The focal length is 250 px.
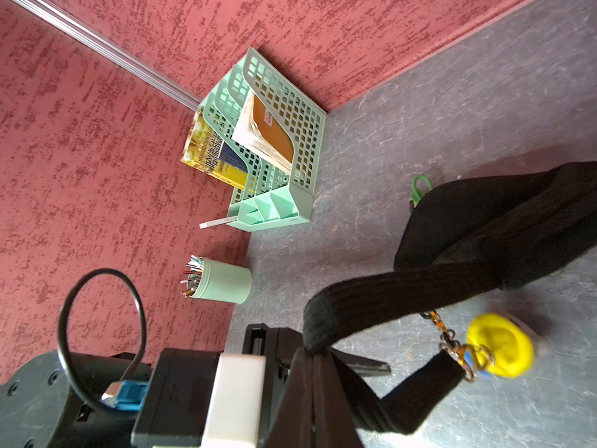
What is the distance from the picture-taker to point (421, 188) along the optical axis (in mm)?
451

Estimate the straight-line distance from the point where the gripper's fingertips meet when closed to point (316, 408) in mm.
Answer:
28

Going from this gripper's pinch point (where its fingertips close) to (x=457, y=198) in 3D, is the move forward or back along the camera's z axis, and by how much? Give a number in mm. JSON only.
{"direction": "forward", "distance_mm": 230}

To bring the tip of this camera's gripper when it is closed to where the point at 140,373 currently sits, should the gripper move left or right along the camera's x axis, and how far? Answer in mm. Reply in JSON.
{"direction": "left", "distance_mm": 108}

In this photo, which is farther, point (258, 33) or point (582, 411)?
point (258, 33)

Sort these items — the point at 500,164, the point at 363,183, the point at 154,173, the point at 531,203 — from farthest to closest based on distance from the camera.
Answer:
the point at 154,173 > the point at 363,183 > the point at 500,164 > the point at 531,203

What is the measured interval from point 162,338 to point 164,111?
642mm

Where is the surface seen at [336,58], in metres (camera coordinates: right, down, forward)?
(0.095, -0.381, 0.608)

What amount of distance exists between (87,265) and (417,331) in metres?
0.77

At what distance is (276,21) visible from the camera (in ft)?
1.82

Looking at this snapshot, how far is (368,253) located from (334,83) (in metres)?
0.45

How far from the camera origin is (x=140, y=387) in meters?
0.16

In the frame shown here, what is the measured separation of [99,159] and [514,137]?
91.3cm

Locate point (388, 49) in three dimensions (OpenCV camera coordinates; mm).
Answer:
(208, -373, 560)

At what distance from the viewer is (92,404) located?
0.14m

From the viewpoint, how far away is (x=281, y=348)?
175 millimetres

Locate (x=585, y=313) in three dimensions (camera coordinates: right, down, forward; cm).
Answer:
(31.7, 9.2, 26.4)

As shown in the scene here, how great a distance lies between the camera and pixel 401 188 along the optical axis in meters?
0.48

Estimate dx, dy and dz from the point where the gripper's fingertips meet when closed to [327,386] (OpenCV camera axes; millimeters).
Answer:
(4, -5, -23)

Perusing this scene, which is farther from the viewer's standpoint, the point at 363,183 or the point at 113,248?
the point at 113,248

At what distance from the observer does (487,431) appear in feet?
0.97

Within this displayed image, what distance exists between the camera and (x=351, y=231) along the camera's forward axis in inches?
21.53

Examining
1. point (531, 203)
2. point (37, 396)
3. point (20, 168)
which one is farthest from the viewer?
point (20, 168)

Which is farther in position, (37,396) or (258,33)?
(258,33)

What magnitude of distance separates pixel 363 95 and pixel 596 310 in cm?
57.8

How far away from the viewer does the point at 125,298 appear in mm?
701

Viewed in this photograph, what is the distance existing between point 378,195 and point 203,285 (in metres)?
0.51
